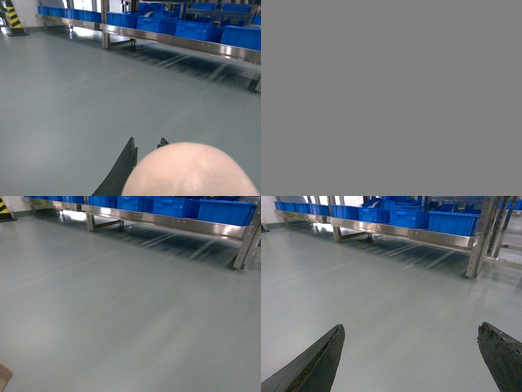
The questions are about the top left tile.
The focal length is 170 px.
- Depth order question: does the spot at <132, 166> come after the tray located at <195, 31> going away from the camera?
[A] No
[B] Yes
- [A] No
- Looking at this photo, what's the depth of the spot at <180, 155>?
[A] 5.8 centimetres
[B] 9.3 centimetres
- [B] 9.3 centimetres
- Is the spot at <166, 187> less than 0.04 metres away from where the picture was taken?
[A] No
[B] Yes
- [A] No
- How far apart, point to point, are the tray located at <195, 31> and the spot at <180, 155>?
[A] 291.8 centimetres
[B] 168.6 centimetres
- [B] 168.6 centimetres
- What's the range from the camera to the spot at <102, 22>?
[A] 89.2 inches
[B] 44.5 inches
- [A] 89.2 inches
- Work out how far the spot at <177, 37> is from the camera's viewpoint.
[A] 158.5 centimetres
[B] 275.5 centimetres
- [A] 158.5 centimetres
